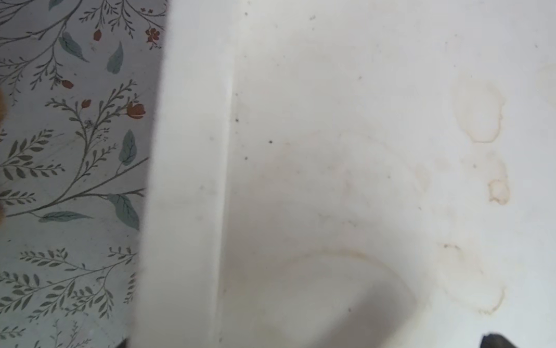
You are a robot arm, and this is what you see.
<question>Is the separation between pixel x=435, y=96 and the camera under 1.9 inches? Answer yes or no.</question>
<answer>no</answer>
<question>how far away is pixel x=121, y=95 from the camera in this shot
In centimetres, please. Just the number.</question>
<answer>34.3</answer>
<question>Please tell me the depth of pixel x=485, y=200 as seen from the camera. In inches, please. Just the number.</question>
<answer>4.5</answer>
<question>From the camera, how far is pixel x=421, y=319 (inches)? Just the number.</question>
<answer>4.2</answer>
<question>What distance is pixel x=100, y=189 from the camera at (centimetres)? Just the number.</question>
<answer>33.3</answer>
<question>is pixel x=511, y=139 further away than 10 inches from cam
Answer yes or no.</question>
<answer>no</answer>
